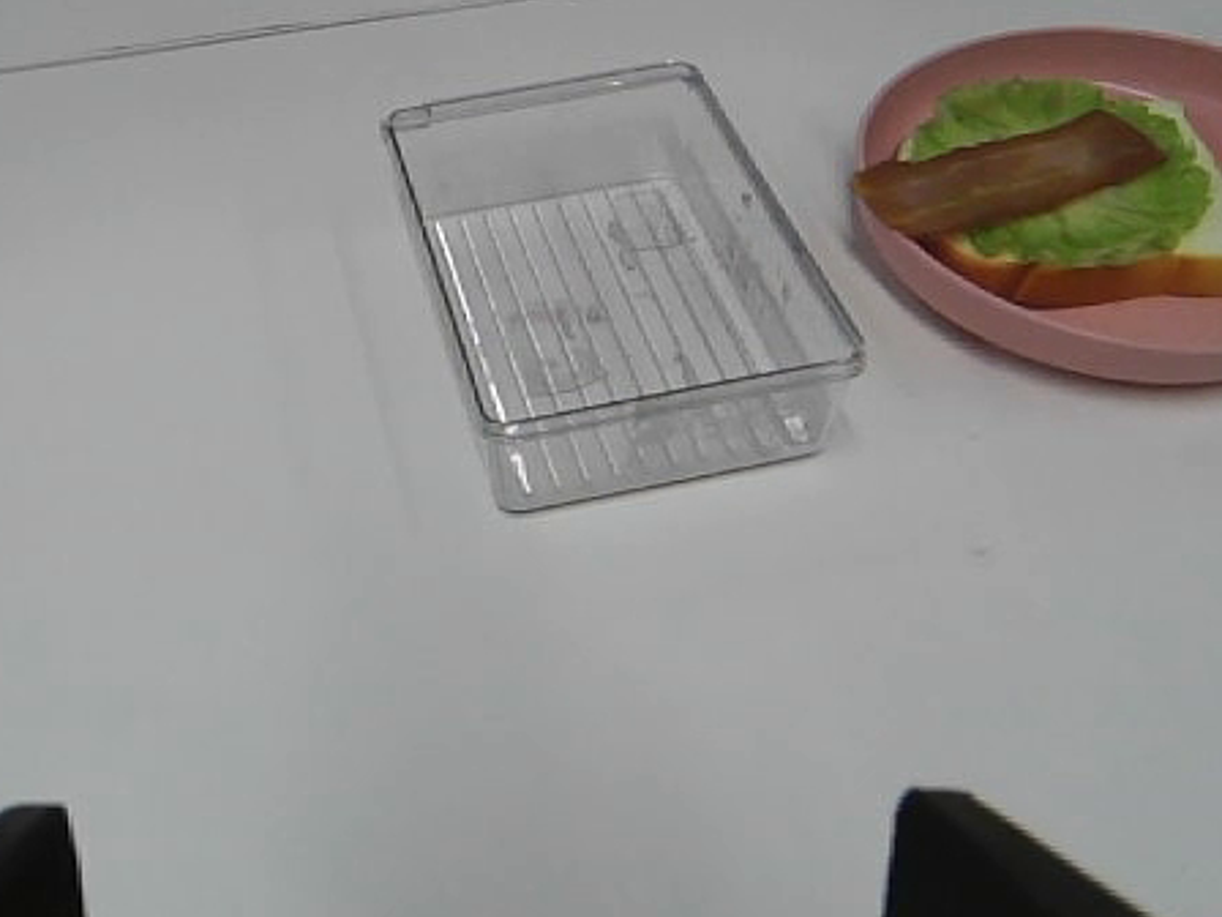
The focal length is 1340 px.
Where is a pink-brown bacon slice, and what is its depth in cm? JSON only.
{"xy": [983, 186], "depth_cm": 52.8}
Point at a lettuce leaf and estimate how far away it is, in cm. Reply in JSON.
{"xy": [1141, 216], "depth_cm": 52.1}
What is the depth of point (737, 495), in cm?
47.5
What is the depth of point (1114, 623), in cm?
43.4
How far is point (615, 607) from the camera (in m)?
0.444
